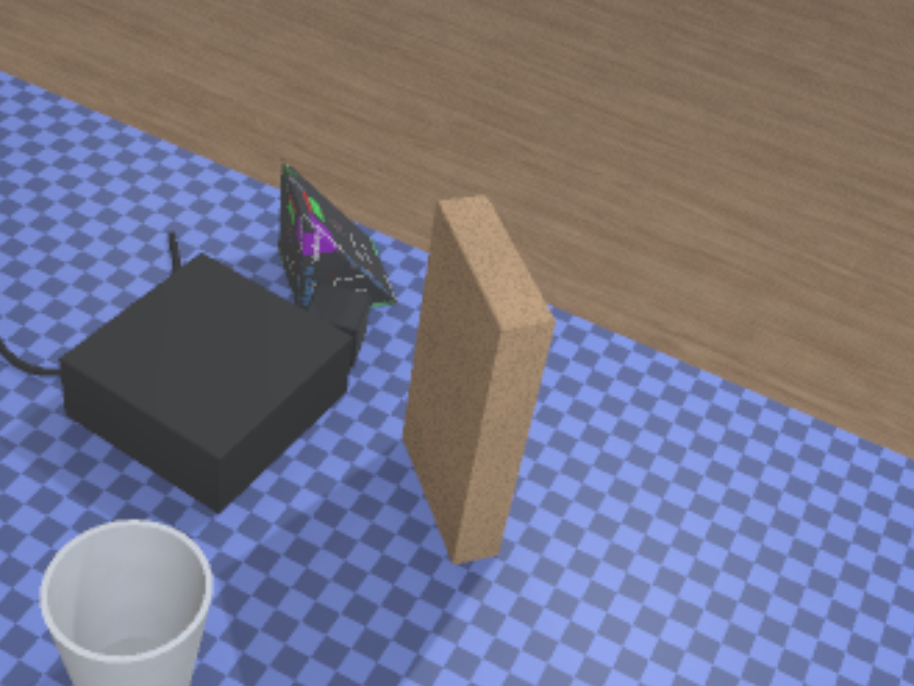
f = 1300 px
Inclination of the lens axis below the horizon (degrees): 44°
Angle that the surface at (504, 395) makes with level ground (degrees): 90°
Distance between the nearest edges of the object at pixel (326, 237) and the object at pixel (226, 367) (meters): 0.032 metres
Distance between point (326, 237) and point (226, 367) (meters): 0.113 metres
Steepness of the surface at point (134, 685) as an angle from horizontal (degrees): 82°
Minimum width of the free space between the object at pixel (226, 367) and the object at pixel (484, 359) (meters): 0.045 metres
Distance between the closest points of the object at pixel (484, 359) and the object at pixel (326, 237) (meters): 0.106 metres
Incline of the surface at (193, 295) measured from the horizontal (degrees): 0°
